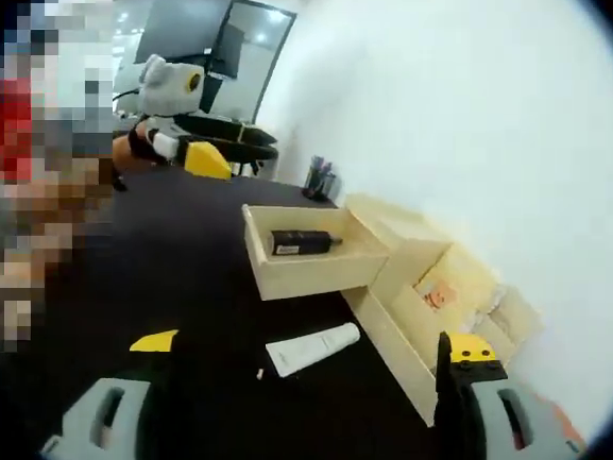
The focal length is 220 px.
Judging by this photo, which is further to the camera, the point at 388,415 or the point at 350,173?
the point at 350,173

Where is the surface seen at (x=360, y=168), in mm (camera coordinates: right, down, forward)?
(166, -190, 659)

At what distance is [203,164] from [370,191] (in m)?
0.53

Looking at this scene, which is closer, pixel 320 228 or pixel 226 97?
pixel 320 228

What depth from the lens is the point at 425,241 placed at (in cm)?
28.9

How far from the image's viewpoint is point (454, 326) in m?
0.26

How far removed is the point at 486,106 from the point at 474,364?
0.48 meters

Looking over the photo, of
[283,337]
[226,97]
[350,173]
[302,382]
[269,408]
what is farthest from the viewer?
[226,97]

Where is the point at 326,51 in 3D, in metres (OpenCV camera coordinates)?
(0.099, -0.968, 0.930)

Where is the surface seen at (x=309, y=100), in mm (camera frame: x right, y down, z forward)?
(12, -683, 1043)

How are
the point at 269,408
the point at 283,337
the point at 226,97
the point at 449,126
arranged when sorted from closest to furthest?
the point at 269,408 < the point at 283,337 < the point at 449,126 < the point at 226,97

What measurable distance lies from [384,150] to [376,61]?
369 mm

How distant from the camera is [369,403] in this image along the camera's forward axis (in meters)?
0.19

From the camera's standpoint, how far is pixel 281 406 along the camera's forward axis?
16.9cm

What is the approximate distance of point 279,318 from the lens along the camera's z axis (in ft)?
0.91

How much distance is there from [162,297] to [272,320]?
0.483 ft

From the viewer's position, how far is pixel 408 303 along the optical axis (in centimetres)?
30.8

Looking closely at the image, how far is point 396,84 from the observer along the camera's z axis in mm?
517

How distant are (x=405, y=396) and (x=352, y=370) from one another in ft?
0.27

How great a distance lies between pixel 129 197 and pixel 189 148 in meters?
0.39

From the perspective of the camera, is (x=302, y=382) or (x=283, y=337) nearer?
(x=302, y=382)

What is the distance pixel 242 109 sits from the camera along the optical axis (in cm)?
214.6

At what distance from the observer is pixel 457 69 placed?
33.3cm
